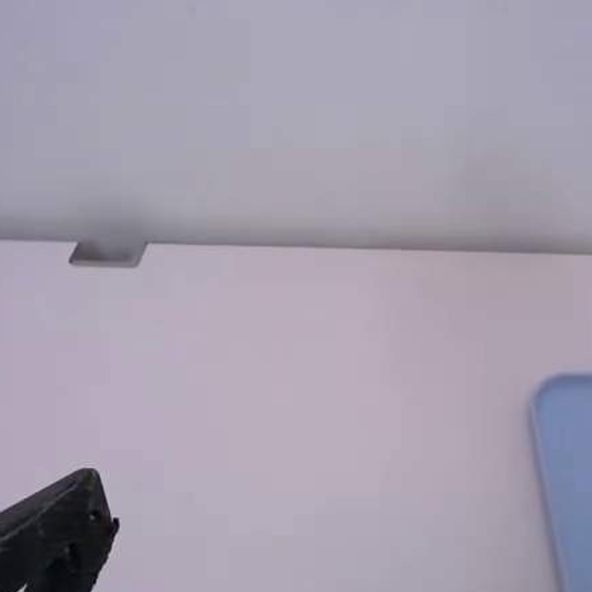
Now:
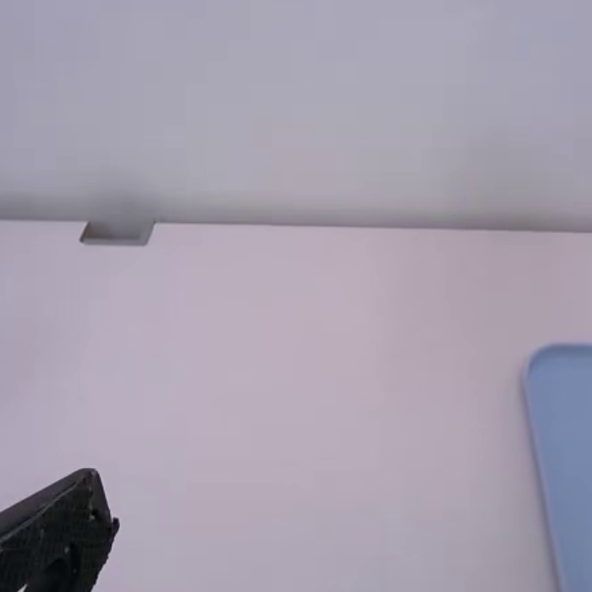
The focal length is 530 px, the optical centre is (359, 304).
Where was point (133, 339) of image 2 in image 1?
[123, 366]
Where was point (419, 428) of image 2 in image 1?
[422, 462]
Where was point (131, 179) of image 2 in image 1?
[123, 198]
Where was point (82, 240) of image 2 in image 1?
[71, 261]
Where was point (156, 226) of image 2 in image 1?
[149, 247]
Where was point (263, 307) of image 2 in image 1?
[259, 332]
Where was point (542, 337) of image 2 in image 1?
[549, 364]
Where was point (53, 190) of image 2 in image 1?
[42, 209]
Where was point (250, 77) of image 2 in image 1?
[248, 95]
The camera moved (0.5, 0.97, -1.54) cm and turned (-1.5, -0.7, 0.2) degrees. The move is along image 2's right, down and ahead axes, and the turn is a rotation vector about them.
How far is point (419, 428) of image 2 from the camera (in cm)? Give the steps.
Same point in image 1: (422, 462)
Lens distortion: small
With the camera's turn undone = (422, 462) rotated by (1.5, 0.7, -0.2) degrees = (429, 447)
Parallax in y = 447 - 428 = 19 px
Pixels from centre = 447 - 304 = 143 px
Depth = (focal length · move down - pixels from centre · move ahead) / parallax = (530 · 0.97 - 143 · (-1.54)) / 19 = (514.1 - (-220.22)) / 19 = 734.32 / 19 = 38.6 cm
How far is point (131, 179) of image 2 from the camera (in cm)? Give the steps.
Same point in image 1: (123, 198)
Lens distortion: small
With the camera's turn undone = (123, 198) rotated by (1.5, 0.7, -0.2) degrees = (129, 185)
Parallax in y = 185 - 179 = 6 px, too small to triangulate
Depth by eye ≈ 50.1 cm
